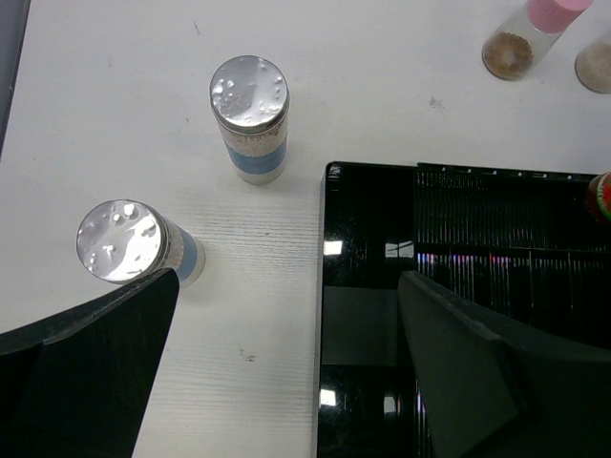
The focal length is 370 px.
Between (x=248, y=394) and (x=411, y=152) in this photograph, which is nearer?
(x=248, y=394)

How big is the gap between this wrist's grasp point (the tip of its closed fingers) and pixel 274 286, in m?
0.25

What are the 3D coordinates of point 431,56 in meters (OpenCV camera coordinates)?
(0.156, -0.216, 0.449)

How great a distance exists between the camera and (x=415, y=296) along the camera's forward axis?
12.9 centimetres

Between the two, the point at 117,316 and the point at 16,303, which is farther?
the point at 16,303

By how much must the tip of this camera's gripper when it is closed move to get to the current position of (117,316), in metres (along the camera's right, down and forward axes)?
(-0.045, 0.005, -0.048)

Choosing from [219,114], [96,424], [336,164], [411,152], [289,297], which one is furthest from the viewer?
[411,152]

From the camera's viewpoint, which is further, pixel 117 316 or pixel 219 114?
pixel 219 114

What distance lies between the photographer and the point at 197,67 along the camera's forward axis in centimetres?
42.8

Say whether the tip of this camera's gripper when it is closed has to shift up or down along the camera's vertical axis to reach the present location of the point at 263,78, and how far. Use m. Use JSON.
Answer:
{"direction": "up", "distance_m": 0.130}

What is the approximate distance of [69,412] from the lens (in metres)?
0.08

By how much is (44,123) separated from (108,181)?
100 mm

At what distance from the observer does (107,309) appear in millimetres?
99

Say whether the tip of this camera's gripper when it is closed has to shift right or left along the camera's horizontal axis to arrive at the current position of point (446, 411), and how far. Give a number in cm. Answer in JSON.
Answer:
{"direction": "right", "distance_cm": 4.6}

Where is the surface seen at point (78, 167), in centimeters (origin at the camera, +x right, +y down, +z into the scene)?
(-24.3, -7.3, 40.2)

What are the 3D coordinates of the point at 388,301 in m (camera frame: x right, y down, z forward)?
(0.091, 0.070, 0.396)

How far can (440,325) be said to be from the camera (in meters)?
0.11

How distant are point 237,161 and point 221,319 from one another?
6.35 inches

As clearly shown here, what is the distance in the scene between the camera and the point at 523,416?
2.65 inches

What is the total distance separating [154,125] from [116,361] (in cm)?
36.8

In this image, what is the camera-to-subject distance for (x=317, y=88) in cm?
43.3

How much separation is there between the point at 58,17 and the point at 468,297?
0.56 meters

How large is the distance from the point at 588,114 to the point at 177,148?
49.2 cm

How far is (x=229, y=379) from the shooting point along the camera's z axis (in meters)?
0.38

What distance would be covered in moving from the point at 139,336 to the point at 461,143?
42.0 cm

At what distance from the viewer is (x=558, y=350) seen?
2.69 inches

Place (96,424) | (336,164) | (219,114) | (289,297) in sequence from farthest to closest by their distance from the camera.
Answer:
(289,297) > (336,164) > (219,114) > (96,424)
